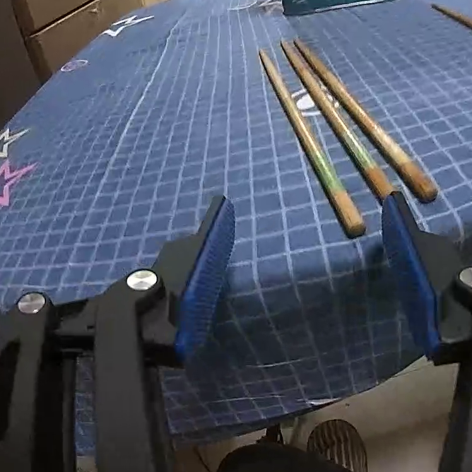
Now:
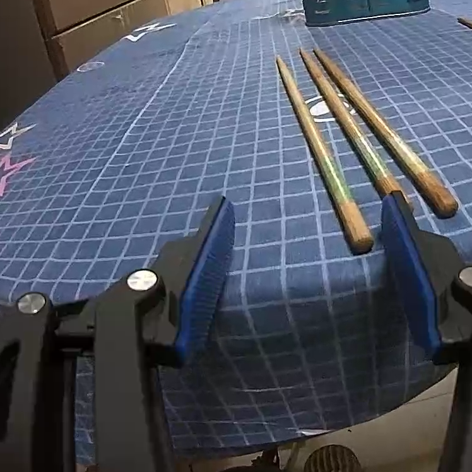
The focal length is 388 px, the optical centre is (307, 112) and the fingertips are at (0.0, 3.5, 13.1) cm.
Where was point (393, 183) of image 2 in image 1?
[380, 174]
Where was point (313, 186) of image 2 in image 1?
[307, 178]
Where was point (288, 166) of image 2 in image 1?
[282, 161]
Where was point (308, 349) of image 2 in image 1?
[312, 323]
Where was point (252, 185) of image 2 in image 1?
[250, 180]
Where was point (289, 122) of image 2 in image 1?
[278, 117]
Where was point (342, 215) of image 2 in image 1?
[336, 204]
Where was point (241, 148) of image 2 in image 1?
[236, 145]
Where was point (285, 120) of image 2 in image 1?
[274, 115]
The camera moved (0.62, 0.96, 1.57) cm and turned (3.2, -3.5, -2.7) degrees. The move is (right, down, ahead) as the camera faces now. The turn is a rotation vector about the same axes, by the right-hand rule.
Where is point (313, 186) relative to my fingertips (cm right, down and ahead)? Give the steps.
Same point in image 1: (307, 178)
Lens distortion: small
With the camera's turn undone = (307, 178) rotated by (-3.2, 3.5, 2.7) degrees = (327, 201)
Disparity in y = 201 - 186 = 15 px
Pixels from centre = 201 - 112 = 89 px
Depth = (focal length · move down - pixels from centre · move ahead) / disparity = (388 · 0.96 - 89 · 1.57) / 15 = (372.48 - 139.73) / 15 = 232.75 / 15 = 15.5 cm
Right of the camera = (x - centre x) · depth / focal length = (313 - 307) · 15.5 / 388 = 0.2 cm
Down from the camera = (y - centre y) · depth / focal length = (186 - 112) · 15.5 / 388 = 3.0 cm
Offset = (right, down, depth) - fingertips = (0.2, 3.0, 15.5) - (0.0, 3.5, 13.1) = (0.2, -0.5, 2.4) cm
Is that point where the fingertips would close? no
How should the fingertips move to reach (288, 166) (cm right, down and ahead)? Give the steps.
Same point in image 1: (282, 161)
Lens distortion: small
With the camera's turn undone = (282, 161) rotated by (-3.2, 3.5, 2.7) degrees = (303, 182)
Disparity in y = 182 - 166 = 16 px
Pixels from centre = 182 - 112 = 70 px
Depth = (focal length · move down - pixels from centre · move ahead) / disparity = (388 · 0.96 - 70 · 1.57) / 16 = (372.48 - 109.9) / 16 = 262.58 / 16 = 16.4 cm
Right of the camera = (x - centre x) · depth / focal length = (288 - 307) · 16.4 / 388 = -0.8 cm
Down from the camera = (y - centre y) · depth / focal length = (166 - 112) · 16.4 / 388 = 2.3 cm
Offset = (right, down, depth) - fingertips = (-0.8, 2.3, 16.4) - (0.0, 3.5, 13.1) = (-0.8, -1.2, 3.3) cm
Is that point where the fingertips would close? no
